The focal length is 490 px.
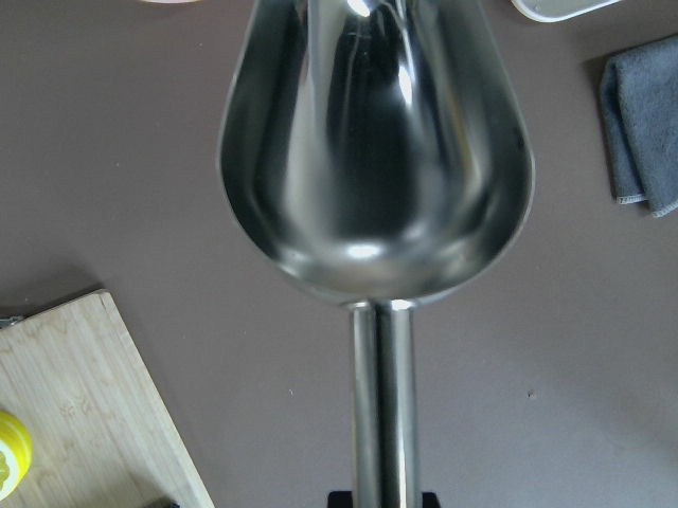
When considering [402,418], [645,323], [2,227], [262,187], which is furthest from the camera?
[645,323]

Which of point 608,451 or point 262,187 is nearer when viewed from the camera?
point 262,187

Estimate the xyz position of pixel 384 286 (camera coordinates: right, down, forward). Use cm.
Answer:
(1.0, 0.7, 10.7)

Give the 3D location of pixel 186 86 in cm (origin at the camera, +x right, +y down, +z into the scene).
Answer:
(-10.8, -11.7, 34.6)

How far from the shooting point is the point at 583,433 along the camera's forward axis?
0.409 meters

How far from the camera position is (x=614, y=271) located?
0.392m

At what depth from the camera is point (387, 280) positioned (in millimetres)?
109

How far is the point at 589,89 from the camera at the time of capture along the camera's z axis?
0.370 metres

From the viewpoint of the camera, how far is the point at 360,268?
0.368 ft

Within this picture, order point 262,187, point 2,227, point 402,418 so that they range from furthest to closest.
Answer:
point 2,227, point 262,187, point 402,418

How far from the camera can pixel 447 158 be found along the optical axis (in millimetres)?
121

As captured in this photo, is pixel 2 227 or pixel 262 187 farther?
pixel 2 227

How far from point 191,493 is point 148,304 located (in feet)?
0.484

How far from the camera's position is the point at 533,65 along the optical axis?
0.364m

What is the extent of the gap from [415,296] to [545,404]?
1.155 ft

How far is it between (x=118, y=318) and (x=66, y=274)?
0.162 feet

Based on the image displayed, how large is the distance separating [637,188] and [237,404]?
351 millimetres

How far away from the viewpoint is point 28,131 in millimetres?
341

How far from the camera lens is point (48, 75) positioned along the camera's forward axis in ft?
1.106

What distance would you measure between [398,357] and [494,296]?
0.306m

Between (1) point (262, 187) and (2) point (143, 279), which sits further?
(2) point (143, 279)

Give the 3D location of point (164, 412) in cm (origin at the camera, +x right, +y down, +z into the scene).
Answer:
(-13.2, 12.1, 36.9)
